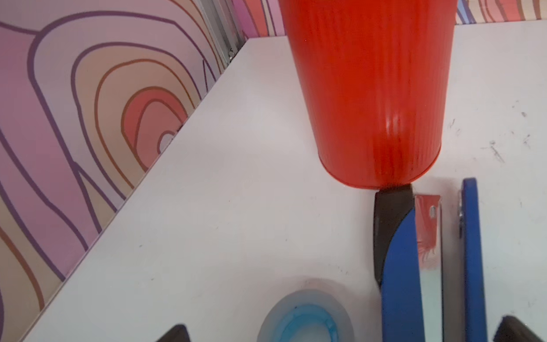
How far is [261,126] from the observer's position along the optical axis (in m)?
0.31

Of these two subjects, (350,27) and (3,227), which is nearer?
(350,27)

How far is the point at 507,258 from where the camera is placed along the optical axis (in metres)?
0.15

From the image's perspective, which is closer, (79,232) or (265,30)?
(79,232)

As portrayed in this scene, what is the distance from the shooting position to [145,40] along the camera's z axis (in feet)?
1.24

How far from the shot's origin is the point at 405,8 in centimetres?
12.7

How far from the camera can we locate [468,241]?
134 mm

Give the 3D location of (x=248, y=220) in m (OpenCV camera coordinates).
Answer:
(-0.017, 0.036, 0.235)

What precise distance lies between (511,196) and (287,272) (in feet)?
0.53

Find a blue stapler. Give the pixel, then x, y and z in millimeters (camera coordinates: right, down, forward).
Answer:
(403, 325), at (62, 69, 130)

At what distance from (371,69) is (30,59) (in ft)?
0.93

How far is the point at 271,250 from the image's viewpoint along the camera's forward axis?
0.21m

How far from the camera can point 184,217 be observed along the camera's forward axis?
0.850ft

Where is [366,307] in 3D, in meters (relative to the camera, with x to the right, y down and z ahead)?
(0.054, 0.075, 0.163)

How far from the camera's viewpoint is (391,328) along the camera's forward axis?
0.430 ft

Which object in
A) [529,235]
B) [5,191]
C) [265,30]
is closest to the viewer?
[529,235]

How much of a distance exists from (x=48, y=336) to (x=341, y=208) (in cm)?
21.2

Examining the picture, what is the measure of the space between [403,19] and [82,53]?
0.31 m
